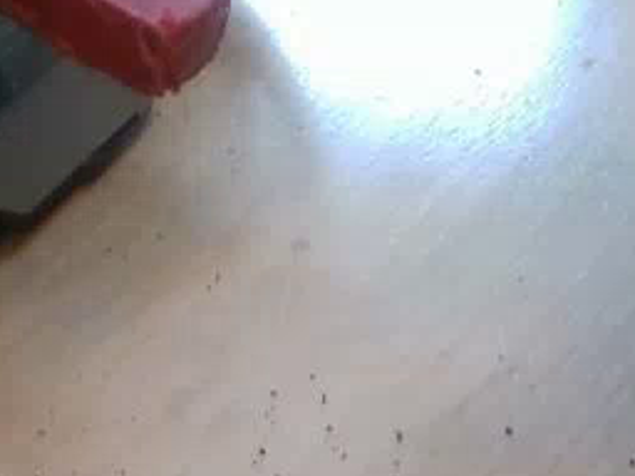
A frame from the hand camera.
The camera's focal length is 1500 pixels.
[request] Which one is closer to the lens, the surface at (117, 38) or the surface at (264, 437), in this image? Reply in plain English.
[reply] Looks like the surface at (117, 38).
[request] Depth to the surface at (125, 236), please. [cm] A rough figure will do. Reply in plain English.
[reply] Maybe 43 cm.
[request] What is the distance between the camera and the surface at (63, 385) (cm)? A rough figure will do. Reply in plain English.
[reply] 39 cm.
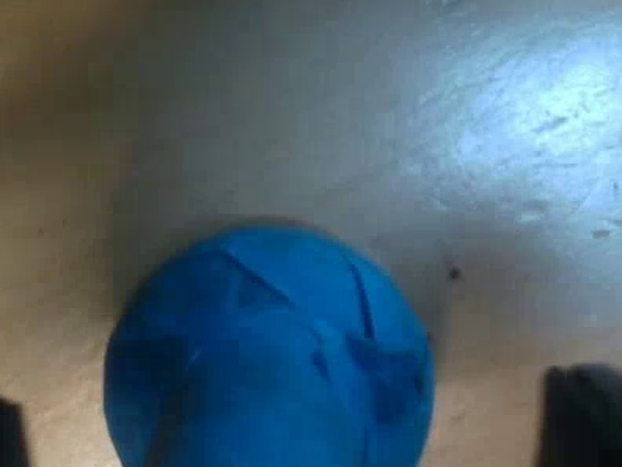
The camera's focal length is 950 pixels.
[request] Which one is closer to the lens, the wooden table at (577, 96) or the blue tamper at (272, 364), in this image? Reply in plain English.
[reply] Looks like the blue tamper.
[request] Depth to the surface at (553, 330), please. [cm] A rough figure will do. Reply in plain English.
[reply] Maybe 15 cm.
[request] What is the distance between the camera and the surface at (275, 437) (cm)? A rough figure will do. Reply in plain English.
[reply] 10 cm.
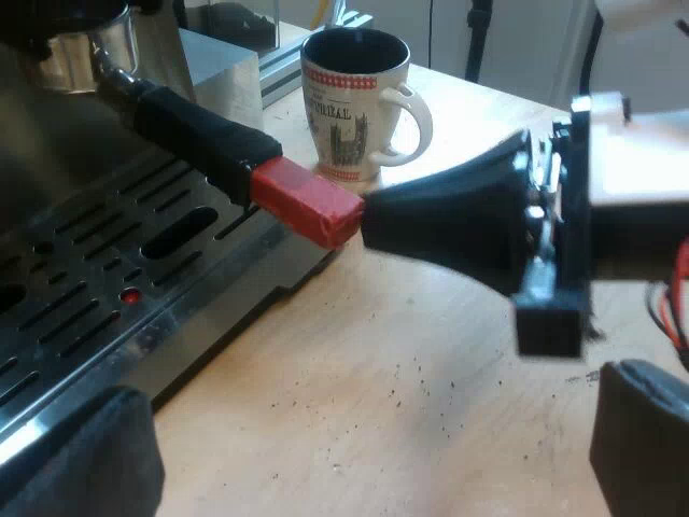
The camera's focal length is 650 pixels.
[request] Which one is closer to the lens, the table at (431, 355) or the mug at (355, 97), in this image? Reply in plain English.
[reply] Looks like the table.
[request] Depth to the surface at (233, 167), please. [cm] A rough figure will do. Reply in plain English.
[reply] Maybe 28 cm.
[request] What is the distance between the camera and the espresso machine at (65, 119) (cm)? A rough figure will do. Reply in plain English.
[reply] 40 cm.
